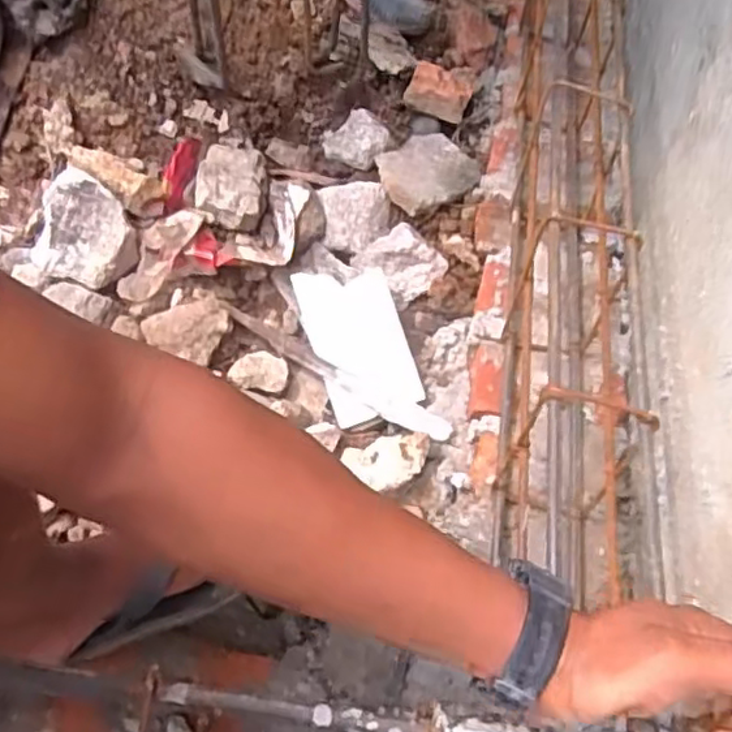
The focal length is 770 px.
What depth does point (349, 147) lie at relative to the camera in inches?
35.59

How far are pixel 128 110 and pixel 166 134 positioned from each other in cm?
5.8

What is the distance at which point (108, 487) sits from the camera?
36.7cm

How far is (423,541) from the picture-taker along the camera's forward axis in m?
0.40

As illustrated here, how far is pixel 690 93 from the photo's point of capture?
705mm

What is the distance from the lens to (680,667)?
14.71 inches

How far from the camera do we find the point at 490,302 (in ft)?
2.82

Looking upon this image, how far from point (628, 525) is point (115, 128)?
2.290 ft

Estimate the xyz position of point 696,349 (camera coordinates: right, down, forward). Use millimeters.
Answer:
(270, -18, 618)

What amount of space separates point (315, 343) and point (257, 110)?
0.980 feet

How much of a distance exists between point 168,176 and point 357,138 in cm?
22.5

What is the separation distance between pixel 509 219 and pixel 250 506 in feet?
2.02

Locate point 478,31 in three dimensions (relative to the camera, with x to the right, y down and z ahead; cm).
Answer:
(17.3, -51.6, 109.6)

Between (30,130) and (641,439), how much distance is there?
0.72 meters

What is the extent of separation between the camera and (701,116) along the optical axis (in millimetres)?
671

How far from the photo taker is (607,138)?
96.6 cm

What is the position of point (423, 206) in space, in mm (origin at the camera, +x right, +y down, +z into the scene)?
(70, -195, 885)

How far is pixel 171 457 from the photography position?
36.2 cm
